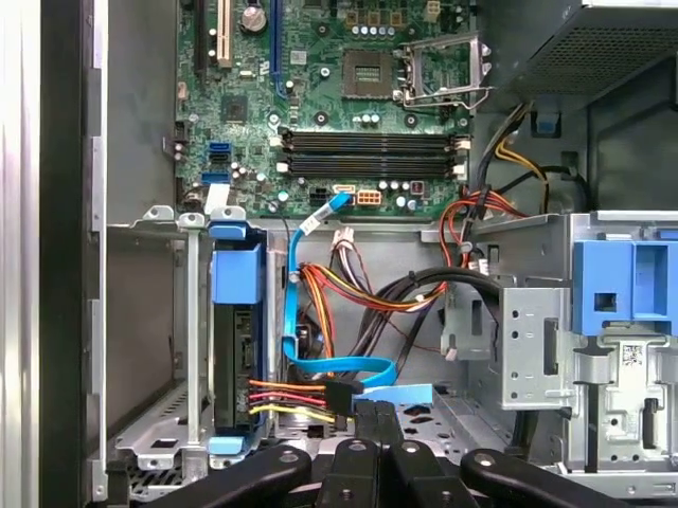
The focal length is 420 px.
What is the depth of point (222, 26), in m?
0.335
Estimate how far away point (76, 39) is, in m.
0.188
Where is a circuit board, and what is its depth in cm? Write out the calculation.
Pixel: (335, 78)
Edge pixels: (177, 110), (465, 110)
Size in the image = 465 - 177 = 288 px
Real size ≈ 24.0 cm
Depth = focal length * real size / size in the image = 420 * 24.0 / 288 = 35.0 cm
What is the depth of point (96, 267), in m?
0.198
